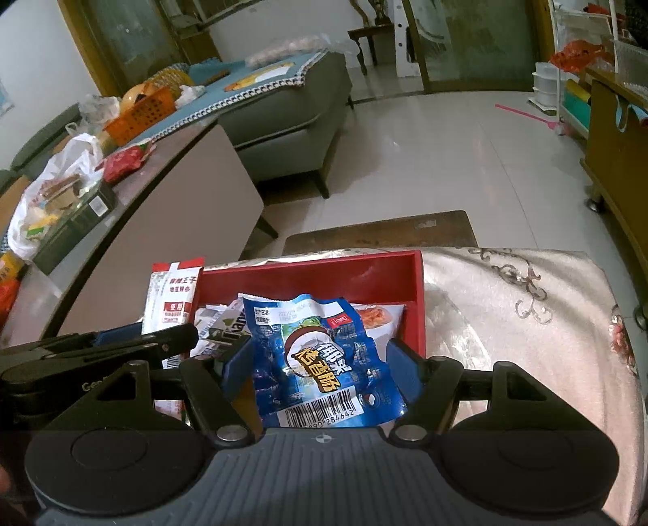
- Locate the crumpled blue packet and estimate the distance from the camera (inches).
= (320, 360), 5 inches
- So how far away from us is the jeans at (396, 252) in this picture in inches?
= Not visible
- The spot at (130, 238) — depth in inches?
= 16
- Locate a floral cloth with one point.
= (527, 316)
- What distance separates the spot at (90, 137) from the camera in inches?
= 21
